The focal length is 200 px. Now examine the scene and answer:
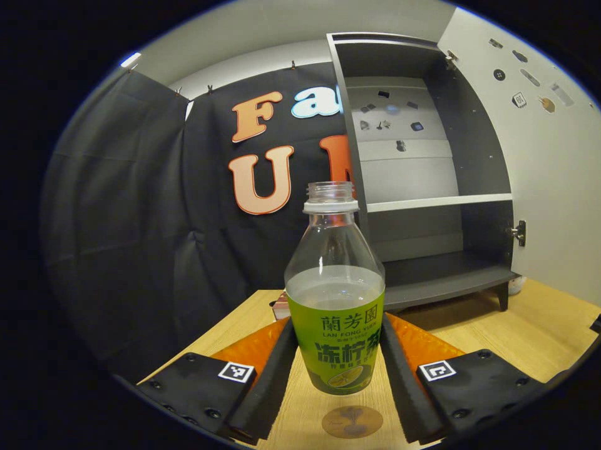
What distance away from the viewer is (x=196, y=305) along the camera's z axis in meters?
0.77

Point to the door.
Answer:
(563, 155)

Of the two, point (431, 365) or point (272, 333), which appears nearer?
point (431, 365)

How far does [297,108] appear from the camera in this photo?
800 mm

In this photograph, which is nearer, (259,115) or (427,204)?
(427,204)

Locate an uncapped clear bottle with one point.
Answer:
[335, 294]

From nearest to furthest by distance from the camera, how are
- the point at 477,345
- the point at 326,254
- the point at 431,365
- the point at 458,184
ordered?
1. the point at 431,365
2. the point at 326,254
3. the point at 477,345
4. the point at 458,184

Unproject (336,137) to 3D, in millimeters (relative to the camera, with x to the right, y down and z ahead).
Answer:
(129, -398, 716)

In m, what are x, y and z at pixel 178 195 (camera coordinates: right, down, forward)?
(-0.604, -0.158, 0.841)

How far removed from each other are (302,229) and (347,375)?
0.70 meters

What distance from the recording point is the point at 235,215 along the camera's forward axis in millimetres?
874

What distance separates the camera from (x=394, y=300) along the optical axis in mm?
313

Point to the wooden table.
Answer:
(519, 325)

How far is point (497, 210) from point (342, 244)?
1.577 feet

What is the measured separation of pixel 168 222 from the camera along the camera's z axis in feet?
2.52

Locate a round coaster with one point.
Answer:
(352, 420)

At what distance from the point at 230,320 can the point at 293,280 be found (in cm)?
58.8

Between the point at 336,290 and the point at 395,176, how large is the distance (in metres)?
0.57

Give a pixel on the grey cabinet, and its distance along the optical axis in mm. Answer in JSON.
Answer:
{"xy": [437, 187], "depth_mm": 517}

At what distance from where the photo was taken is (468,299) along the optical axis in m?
0.38

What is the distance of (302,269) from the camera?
0.11 meters

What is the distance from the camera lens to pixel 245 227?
2.827ft
